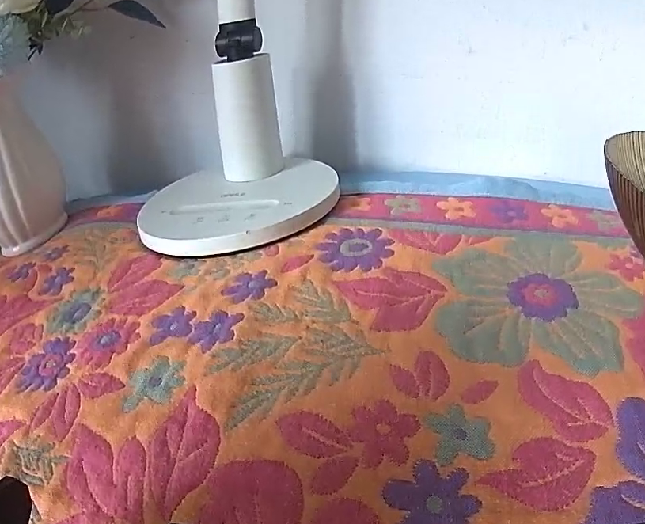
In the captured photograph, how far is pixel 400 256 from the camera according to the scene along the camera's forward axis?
0.952 ft

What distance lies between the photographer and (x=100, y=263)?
0.334m

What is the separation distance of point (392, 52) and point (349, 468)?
0.362 meters

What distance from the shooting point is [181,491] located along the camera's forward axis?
0.521 feet

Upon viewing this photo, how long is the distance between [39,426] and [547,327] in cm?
25.2

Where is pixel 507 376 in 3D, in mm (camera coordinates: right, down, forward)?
(78, 47, 192)

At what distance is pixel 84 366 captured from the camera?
23.2cm

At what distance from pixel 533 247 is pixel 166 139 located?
1.229 ft

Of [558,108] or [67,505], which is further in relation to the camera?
[558,108]

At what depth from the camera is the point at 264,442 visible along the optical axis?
176mm

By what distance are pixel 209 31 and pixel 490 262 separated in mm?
339

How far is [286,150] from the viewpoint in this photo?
47.2 centimetres

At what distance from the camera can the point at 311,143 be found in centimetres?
46.5

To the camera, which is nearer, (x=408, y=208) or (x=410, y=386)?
(x=410, y=386)

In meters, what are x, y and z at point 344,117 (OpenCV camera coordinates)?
(0.017, -0.137, 0.446)

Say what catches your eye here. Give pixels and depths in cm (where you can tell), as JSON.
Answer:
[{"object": "white vase", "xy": [8, 184]}, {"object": "floral cloth", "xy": [401, 419], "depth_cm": 17.8}]

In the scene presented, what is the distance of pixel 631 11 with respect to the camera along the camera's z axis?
0.329 meters
